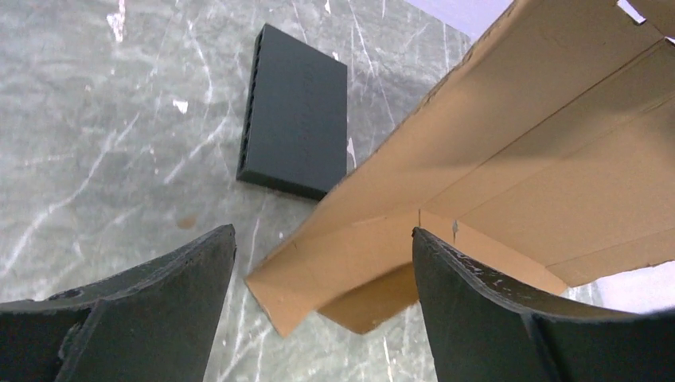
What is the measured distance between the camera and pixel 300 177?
0.992ft

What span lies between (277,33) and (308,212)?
178 mm

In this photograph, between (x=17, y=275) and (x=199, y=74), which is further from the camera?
(x=199, y=74)

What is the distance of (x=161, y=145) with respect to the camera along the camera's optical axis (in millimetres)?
264

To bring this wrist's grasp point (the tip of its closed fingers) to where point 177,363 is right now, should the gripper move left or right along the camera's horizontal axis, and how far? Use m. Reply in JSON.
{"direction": "left", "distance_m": 0.038}

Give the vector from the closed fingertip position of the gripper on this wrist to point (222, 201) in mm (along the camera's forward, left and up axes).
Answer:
(131, 87, 11)

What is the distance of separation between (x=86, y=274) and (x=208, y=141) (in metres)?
0.130

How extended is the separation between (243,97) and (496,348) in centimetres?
30.3

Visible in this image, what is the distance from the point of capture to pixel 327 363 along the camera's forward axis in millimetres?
292

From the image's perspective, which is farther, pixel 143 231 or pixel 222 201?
pixel 222 201

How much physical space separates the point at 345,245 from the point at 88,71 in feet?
0.825

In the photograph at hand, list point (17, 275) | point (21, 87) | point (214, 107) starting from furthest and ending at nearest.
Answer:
1. point (214, 107)
2. point (21, 87)
3. point (17, 275)

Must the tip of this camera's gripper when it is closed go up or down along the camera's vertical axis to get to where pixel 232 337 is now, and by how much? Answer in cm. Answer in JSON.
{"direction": "down", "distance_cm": 9.0}

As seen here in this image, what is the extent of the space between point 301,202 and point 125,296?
25.2 centimetres

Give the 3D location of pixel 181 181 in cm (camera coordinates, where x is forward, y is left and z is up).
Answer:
(26.5, 12.0, 0.9)

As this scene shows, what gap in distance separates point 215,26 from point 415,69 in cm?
30.2

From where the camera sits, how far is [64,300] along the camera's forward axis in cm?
7.2

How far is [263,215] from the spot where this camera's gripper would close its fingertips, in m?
0.159

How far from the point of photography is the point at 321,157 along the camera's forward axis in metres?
0.324

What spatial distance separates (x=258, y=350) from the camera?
0.261 metres

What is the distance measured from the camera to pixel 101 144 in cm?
24.0

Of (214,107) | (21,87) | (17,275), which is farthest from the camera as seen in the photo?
(214,107)

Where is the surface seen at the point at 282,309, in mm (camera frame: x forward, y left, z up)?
(282, 44, -95)

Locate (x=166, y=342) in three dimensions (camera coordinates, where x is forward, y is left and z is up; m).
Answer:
(0.089, 0.044, -0.039)

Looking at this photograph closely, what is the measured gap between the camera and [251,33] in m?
0.349

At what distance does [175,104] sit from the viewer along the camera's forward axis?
0.919 feet

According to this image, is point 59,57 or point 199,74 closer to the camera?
point 59,57
